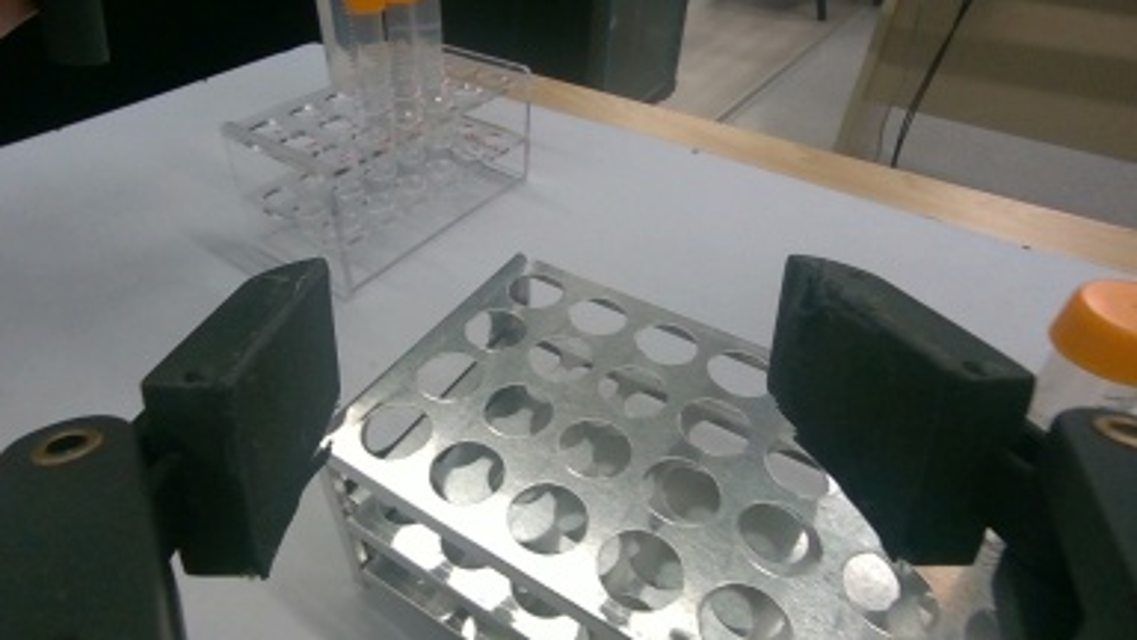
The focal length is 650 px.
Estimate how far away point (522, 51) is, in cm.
150.1
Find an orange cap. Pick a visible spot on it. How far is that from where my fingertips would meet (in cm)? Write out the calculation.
Where the fingertips would meet: at (559, 342), depth ≈ 11.2 cm
Orange cap: at (1097, 327), depth ≈ 12.2 cm
Forward = object depth − fingertip depth = 12.2 − 11.2 = 1.0 cm
Right of the fingertips ≈ 10.3 cm
Down from the fingertips ≈ -0.2 cm
Straight-line distance = √(forward² + right² + down²) = √(1.0² + 10.3² + (-0.2)²) = 10.4 cm
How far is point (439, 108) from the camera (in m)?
0.345
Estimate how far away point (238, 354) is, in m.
0.073
